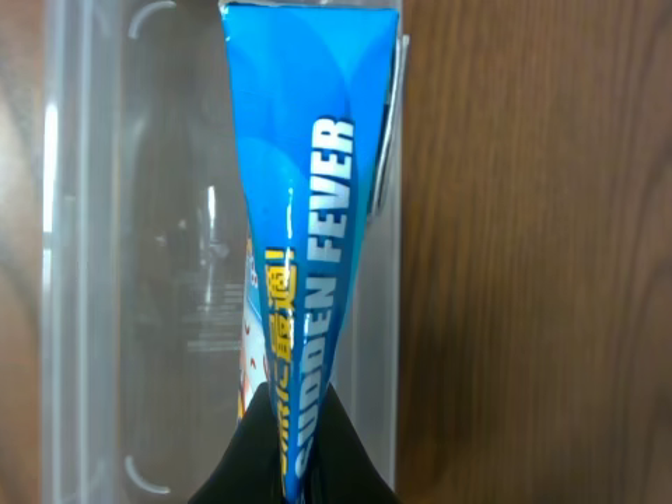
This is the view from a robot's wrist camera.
The blue packet at (300, 252) appears at a camera distance of 61 millimeters.
From the viewpoint of this photo, the spot at (287, 308) is 62 millimeters away.
The distance from the camera to the spot at (56, 205) is 234 millimeters.
In this image, the depth of the spot at (76, 132) is roughly 236 millimeters.
From the viewpoint, the spot at (0, 214) is farther than the spot at (361, 114) by approximately 163 millimeters.
The direct distance between the spot at (539, 165) and the blue packet at (300, 252) works out to 315 millimeters.
Seen from the camera, the spot at (21, 346) lies at a depth of 230 millimeters.
